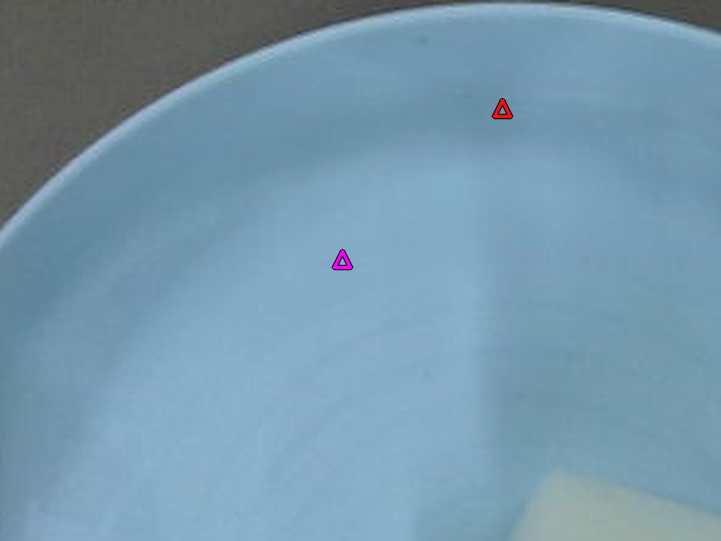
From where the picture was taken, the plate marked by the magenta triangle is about 170mm away.
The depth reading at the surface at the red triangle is 160mm.
